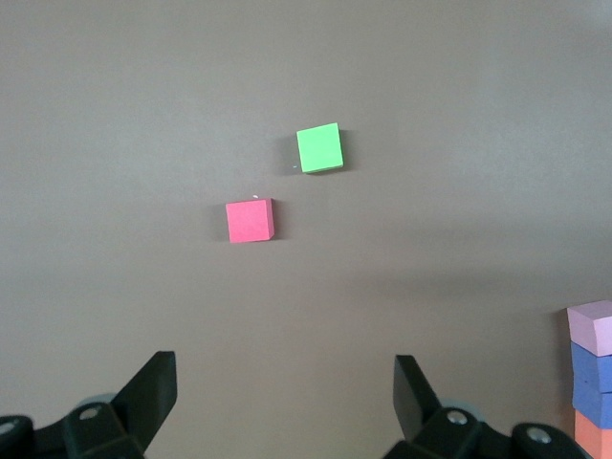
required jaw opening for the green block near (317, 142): 6 cm
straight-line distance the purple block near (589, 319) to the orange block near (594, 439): 20 cm
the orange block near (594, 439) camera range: 59 cm
